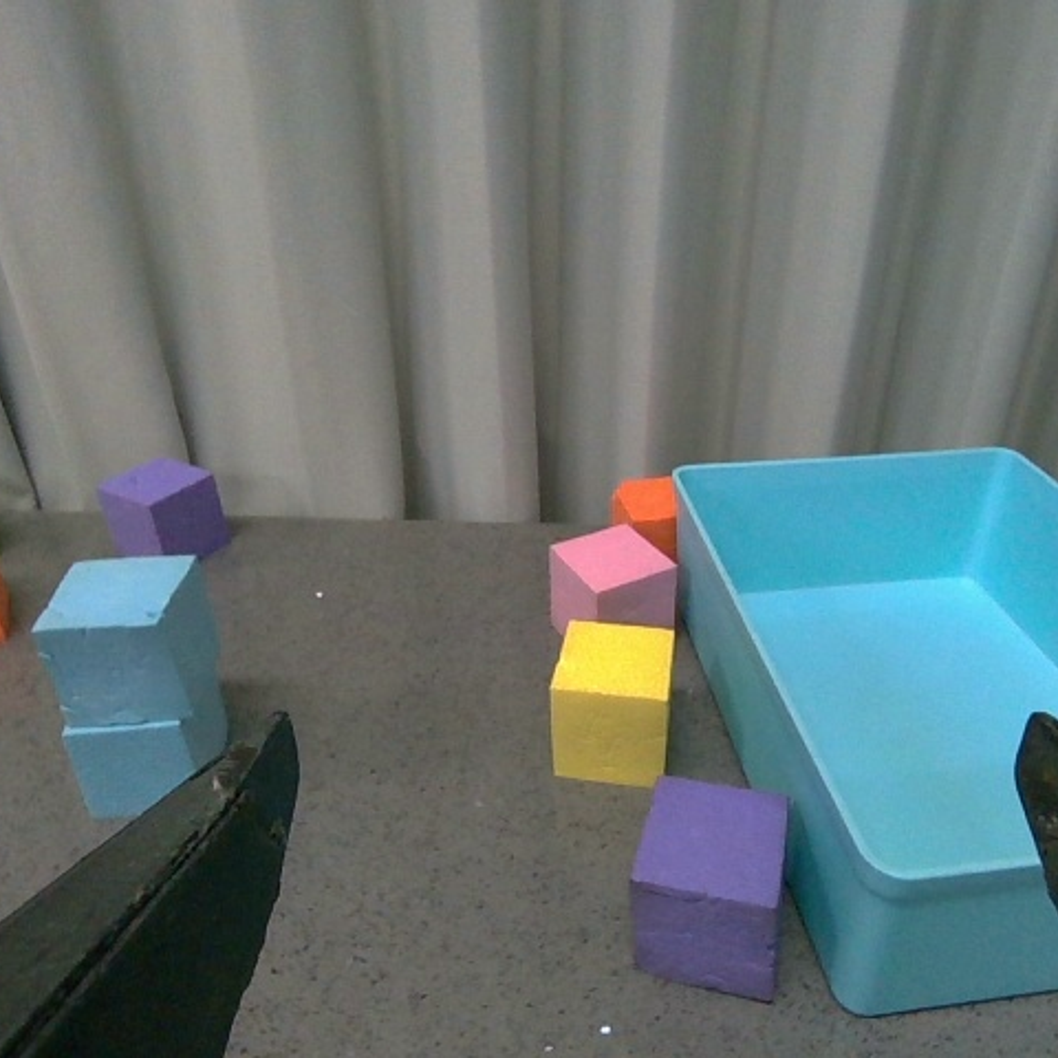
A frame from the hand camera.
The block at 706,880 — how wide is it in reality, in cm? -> About 5.8 cm
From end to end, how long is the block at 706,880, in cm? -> About 8.2 cm
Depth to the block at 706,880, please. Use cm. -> About 34.6 cm
